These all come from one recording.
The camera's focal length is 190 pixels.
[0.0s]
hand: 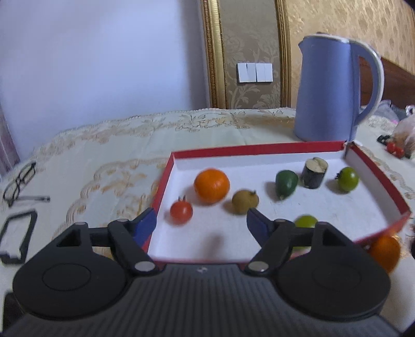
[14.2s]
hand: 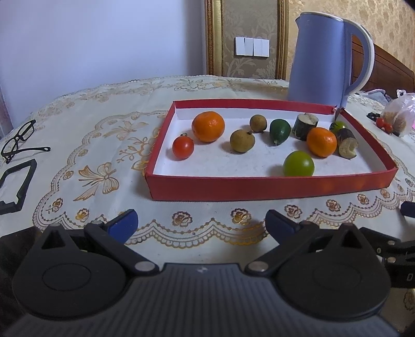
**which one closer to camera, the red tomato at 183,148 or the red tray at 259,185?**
red tray

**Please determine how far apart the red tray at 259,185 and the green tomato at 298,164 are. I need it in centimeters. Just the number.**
5.3

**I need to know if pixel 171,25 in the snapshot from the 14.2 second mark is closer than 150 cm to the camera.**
yes

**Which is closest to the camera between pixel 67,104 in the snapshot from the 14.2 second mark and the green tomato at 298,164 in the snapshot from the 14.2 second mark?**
green tomato at 298,164 in the snapshot from the 14.2 second mark

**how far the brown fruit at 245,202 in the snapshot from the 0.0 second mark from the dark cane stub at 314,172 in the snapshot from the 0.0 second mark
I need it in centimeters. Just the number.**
10.7

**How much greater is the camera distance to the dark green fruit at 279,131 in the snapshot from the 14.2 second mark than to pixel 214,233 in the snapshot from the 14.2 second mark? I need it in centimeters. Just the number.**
8.9

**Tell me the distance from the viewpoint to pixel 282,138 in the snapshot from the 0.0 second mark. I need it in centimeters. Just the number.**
39.0

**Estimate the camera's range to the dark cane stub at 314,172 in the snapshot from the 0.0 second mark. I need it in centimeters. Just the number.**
22.5

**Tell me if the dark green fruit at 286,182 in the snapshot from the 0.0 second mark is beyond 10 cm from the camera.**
yes

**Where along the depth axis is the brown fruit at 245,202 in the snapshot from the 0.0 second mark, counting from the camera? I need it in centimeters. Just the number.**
20.5

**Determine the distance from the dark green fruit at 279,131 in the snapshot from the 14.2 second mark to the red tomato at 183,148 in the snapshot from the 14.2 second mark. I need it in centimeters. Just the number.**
13.0

